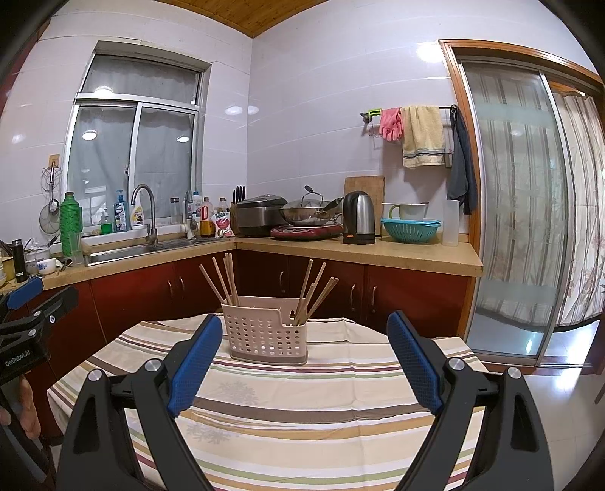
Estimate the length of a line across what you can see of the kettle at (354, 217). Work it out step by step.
Real size: about 14.2 cm
Opposite edges: (342, 217), (374, 217)
Apparent size = 374 - 342 = 32 px
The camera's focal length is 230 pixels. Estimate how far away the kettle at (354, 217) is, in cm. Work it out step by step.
Distance = focal length * real size / apparent size = 230 * 14.2 / 32 = 102.1 cm
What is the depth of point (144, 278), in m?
0.81
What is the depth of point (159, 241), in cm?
132.6
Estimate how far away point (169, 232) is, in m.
1.41
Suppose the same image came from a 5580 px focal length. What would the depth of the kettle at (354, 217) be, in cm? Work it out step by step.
Distance = focal length * real size / apparent size = 5580 * 14.2 / 32 = 2476.1 cm
